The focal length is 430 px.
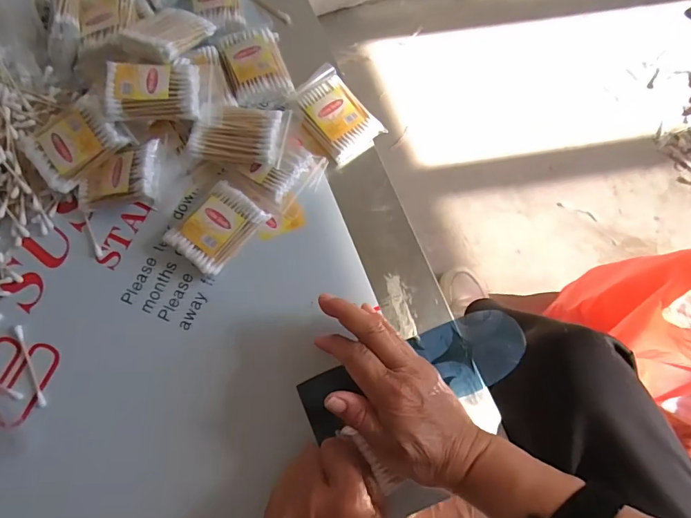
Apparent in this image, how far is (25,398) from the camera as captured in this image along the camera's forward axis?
0.351 metres

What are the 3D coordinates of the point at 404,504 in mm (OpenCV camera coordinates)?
(49, 203, 356)

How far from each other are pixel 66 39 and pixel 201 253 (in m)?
0.240

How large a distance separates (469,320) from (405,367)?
4.03 inches

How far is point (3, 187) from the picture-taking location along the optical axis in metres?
0.379

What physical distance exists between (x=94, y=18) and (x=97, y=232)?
20.3 centimetres

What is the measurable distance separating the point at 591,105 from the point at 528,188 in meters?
0.240

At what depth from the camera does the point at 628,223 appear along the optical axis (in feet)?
2.890

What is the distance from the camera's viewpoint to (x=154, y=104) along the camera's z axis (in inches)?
14.48

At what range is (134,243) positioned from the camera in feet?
1.274

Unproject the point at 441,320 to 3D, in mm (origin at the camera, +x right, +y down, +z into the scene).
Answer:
(85, 54, 377)

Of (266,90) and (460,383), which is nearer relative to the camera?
(460,383)

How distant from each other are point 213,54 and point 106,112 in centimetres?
12.1

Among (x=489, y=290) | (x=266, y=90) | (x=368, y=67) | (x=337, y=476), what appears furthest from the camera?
(x=368, y=67)

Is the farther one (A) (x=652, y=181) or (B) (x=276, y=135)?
(A) (x=652, y=181)

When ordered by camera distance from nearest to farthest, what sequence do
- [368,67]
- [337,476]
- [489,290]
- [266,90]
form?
[337,476] → [266,90] → [489,290] → [368,67]

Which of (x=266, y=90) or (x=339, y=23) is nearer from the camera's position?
(x=266, y=90)

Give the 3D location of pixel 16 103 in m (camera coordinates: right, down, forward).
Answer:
(-0.291, -0.138, 0.381)

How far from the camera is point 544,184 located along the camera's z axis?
90.1 centimetres

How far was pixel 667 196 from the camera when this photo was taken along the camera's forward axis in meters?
0.899

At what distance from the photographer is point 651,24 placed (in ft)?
3.220

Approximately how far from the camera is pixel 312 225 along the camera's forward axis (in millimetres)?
395

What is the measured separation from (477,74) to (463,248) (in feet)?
1.374
